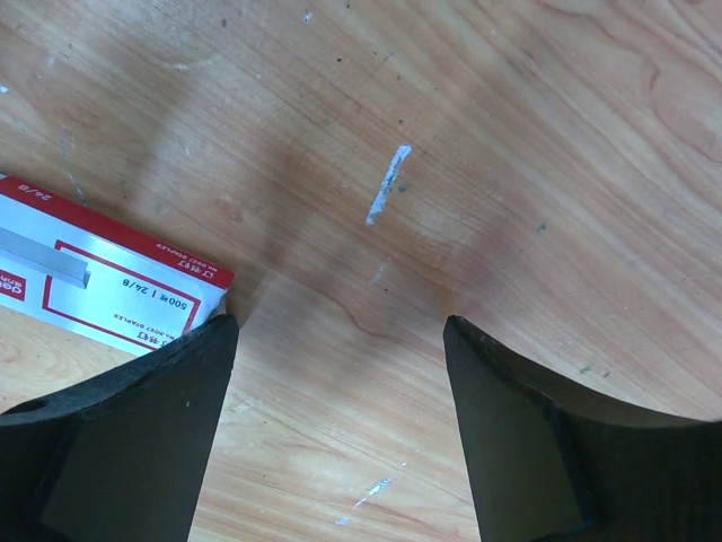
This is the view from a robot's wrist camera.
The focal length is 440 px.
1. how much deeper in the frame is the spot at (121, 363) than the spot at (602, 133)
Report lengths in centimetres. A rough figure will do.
4 cm.
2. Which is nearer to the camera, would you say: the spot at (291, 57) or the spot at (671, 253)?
The spot at (291, 57).
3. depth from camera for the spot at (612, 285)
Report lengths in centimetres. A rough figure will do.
15 cm.
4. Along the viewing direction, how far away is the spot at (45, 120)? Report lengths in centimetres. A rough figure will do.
12 cm.
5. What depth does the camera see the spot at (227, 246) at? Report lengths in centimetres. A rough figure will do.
14 cm.
